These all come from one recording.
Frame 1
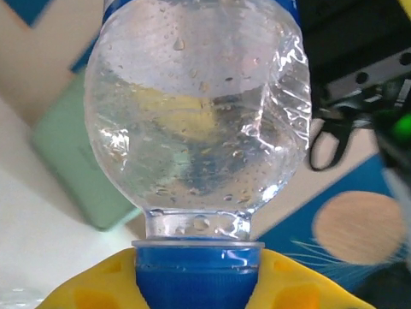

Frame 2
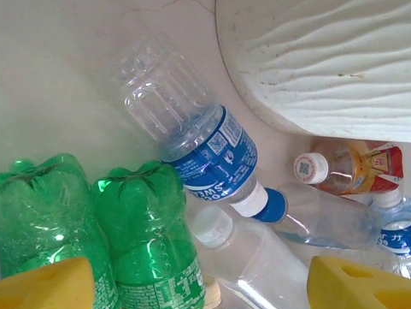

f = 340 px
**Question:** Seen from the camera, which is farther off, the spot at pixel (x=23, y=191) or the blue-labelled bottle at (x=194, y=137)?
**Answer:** blue-labelled bottle at (x=194, y=137)

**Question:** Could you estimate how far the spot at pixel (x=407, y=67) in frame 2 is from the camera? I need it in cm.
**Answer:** 18.6

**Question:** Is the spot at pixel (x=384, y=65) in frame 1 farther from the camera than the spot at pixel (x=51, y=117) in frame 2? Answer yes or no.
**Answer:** no

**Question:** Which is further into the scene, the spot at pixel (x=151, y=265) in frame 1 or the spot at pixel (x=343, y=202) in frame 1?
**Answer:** spot at pixel (x=343, y=202) in frame 1

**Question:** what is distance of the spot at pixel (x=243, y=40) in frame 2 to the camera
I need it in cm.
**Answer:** 27.5

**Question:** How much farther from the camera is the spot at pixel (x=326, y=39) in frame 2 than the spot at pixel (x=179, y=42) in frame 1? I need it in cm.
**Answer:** 13.6

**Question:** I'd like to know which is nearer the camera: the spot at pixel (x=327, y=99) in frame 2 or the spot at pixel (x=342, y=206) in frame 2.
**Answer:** spot at pixel (x=327, y=99) in frame 2

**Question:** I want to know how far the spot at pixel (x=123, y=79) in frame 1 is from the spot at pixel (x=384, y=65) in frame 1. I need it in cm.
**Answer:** 13.2

